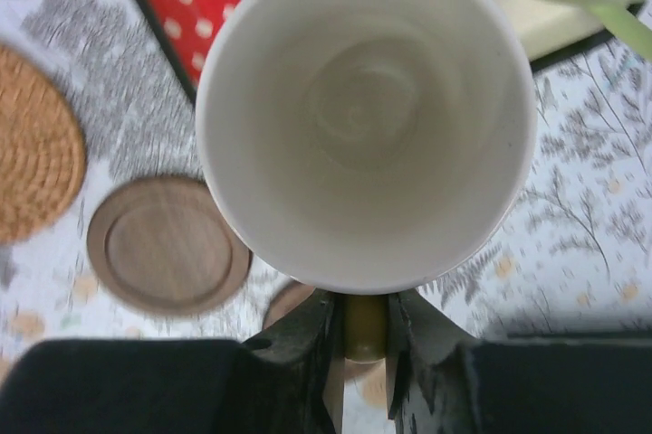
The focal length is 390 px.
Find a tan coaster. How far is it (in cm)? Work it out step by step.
Pixel: (32, 140)
Edges: (33, 66), (33, 232)
Span in pixels = 232 - 66 = 166 px
Actual span ~ 8.7 cm
Distance from the camera = focal length * actual span / span in pixels = 390 * 8.7 / 166 = 20.4 cm
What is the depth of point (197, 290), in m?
0.24
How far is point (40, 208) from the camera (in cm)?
20.8
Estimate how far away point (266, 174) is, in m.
0.11
